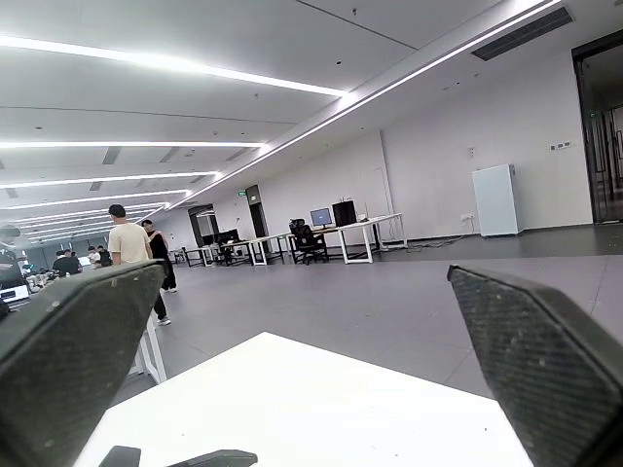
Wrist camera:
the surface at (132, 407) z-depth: 596 millimetres
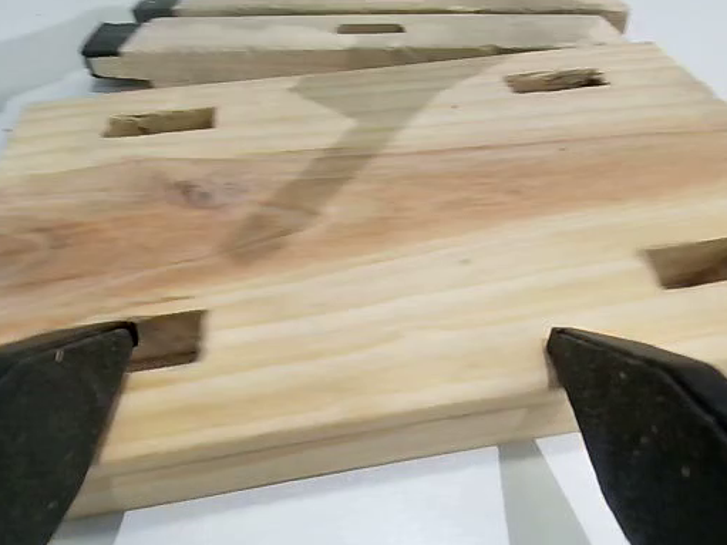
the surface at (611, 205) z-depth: 129 millimetres
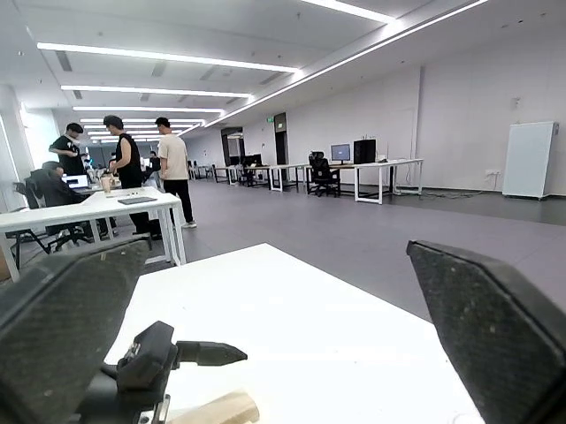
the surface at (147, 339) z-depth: 221 millimetres
